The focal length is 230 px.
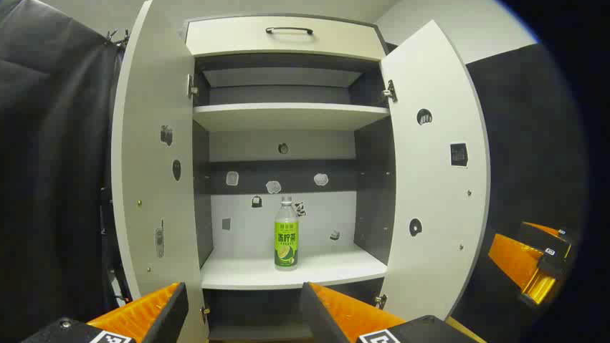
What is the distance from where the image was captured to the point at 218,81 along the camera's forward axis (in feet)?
2.06

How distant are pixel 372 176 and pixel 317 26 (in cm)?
48.7

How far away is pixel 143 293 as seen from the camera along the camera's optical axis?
177mm

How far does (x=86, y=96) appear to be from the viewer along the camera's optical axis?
1.527ft

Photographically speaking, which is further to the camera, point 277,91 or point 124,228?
point 277,91

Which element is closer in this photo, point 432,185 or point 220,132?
point 432,185

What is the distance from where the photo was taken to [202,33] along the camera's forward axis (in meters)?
0.42

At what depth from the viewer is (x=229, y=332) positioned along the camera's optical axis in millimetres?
432

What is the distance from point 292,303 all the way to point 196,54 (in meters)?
0.84

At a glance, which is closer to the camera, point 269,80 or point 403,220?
point 403,220

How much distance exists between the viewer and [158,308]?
0.09 meters

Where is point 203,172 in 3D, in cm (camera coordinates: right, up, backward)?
(-27.6, -0.2, -58.1)

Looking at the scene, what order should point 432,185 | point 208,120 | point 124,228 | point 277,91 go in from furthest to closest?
point 277,91
point 208,120
point 432,185
point 124,228

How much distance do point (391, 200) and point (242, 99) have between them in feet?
1.86

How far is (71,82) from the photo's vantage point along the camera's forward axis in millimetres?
380

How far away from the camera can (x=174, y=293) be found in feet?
0.36

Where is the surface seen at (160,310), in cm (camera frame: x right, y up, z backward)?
(-7.3, -8.8, -8.5)

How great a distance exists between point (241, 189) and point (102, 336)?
662mm

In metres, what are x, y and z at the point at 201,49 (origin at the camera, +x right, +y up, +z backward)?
(-0.215, 0.332, -0.426)

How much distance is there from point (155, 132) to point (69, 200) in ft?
1.65

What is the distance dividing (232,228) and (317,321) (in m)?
0.62

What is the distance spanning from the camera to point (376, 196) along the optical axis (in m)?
0.62

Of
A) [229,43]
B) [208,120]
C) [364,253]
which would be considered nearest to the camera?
[229,43]
